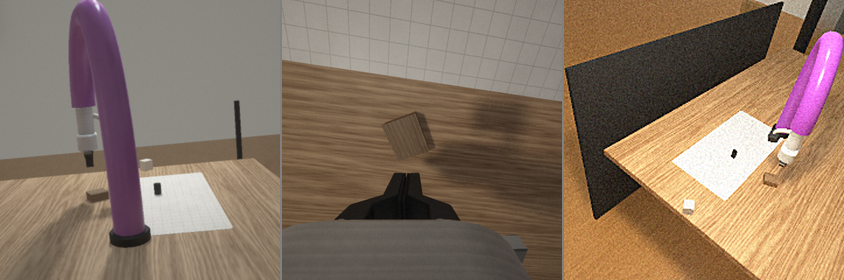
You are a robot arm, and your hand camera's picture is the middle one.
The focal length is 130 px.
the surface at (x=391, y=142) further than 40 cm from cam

no

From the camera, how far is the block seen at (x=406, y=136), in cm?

16.7 cm

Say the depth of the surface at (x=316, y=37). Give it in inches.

5.9 in

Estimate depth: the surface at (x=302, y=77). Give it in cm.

16.2 cm

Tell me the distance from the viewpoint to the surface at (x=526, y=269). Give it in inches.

12.2 in

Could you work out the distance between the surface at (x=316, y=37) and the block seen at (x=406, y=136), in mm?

154 mm

